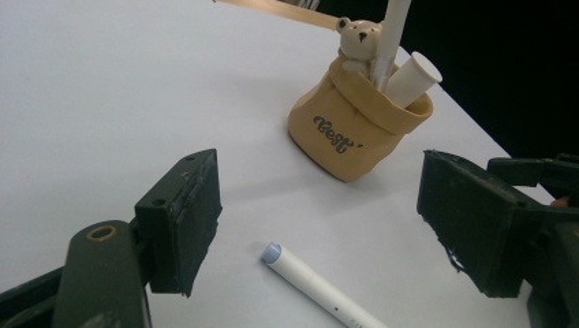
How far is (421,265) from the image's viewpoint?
8.57 inches

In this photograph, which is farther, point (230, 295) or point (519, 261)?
point (230, 295)

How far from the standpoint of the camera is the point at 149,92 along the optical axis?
0.205m

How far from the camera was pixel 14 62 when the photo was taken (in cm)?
17.1

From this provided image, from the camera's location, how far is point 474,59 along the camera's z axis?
39.52 inches

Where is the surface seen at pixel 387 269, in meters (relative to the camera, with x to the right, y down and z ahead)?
(0.066, 0.072, 0.200)

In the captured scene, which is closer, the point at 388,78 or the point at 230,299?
the point at 230,299

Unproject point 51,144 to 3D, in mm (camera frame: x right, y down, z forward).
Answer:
(-122, -10, 150)

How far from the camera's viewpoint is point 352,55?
0.185 m

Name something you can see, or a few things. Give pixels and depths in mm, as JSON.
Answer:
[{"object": "holder", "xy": [351, 129], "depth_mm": 204}, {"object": "pen", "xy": [321, 290], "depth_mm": 157}]

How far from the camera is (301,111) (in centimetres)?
22.4

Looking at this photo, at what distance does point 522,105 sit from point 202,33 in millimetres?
1060

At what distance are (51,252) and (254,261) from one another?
0.090 metres

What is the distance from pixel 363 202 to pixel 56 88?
0.218 m

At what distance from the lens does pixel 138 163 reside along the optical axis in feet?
0.546

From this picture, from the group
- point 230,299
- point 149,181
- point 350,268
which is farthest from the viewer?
point 350,268

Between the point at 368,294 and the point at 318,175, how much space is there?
0.091 m

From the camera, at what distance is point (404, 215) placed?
248mm
